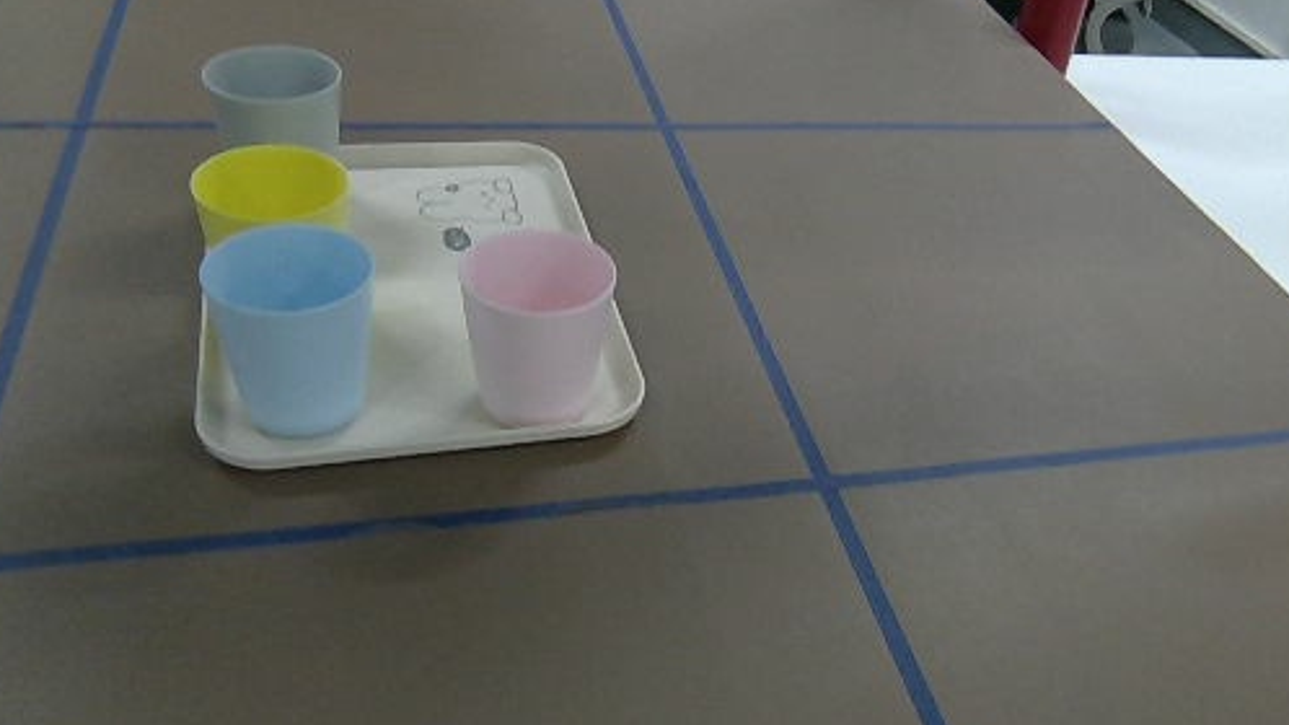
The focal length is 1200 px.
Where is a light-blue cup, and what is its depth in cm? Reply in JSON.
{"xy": [286, 288], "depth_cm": 59.0}
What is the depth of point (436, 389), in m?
0.638
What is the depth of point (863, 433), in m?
0.660
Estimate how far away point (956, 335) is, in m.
0.750
